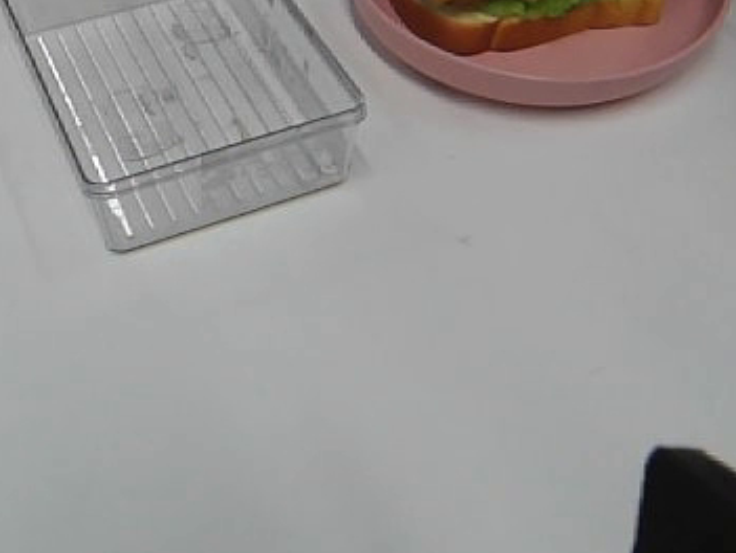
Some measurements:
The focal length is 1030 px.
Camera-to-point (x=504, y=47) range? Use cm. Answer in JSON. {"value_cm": 56.2}
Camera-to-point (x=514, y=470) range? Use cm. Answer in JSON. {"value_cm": 40.7}
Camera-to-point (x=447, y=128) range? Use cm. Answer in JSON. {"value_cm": 53.0}
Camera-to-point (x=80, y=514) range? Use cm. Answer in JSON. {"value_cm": 38.0}
